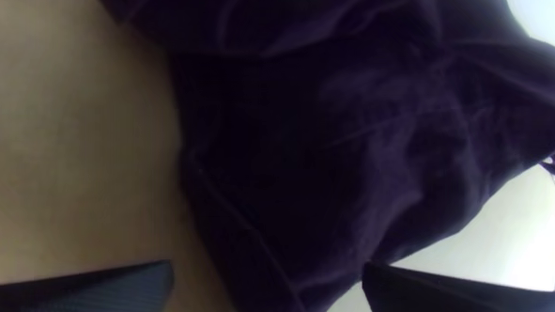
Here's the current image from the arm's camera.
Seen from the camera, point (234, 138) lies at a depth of 5.5 inches.
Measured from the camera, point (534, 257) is 16.5 inches away.
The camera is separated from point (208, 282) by 5.7 inches.
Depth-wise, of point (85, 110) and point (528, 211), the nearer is point (85, 110).
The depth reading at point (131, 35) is 5.4 inches.
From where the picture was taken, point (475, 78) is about 9.3 inches away.
